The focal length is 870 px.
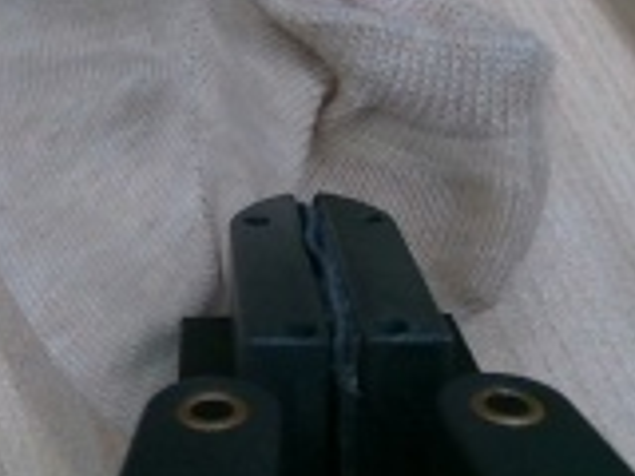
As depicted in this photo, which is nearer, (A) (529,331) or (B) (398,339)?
(B) (398,339)

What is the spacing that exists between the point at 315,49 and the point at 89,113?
0.030 m

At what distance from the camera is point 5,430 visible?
0.108m

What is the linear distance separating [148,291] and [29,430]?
0.027 meters

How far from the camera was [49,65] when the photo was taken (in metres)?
0.113

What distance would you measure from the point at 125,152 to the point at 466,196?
4.2 centimetres

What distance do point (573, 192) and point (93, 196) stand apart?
0.219 feet

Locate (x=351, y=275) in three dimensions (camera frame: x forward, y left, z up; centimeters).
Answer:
(7.6, -0.3, -0.3)

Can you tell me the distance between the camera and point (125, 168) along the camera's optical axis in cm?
10.6

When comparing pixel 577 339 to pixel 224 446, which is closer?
pixel 224 446

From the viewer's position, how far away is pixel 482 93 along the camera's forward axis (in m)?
0.102

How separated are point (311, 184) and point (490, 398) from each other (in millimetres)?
48

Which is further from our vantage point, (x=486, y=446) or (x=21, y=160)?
(x=21, y=160)

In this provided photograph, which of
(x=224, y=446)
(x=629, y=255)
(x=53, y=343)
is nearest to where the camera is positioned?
(x=224, y=446)

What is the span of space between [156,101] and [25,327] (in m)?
0.035

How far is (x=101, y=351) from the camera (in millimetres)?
99

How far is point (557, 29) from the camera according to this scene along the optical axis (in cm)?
13.4

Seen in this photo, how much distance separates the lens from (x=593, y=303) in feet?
0.396

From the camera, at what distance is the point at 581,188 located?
4.96 inches

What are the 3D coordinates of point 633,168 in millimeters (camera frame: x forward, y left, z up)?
(128, -44, 10)

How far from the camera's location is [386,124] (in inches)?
4.15

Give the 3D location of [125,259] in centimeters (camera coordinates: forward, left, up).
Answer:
(10.1, 2.3, -0.3)

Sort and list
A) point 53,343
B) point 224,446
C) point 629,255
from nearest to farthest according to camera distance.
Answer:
point 224,446 < point 53,343 < point 629,255
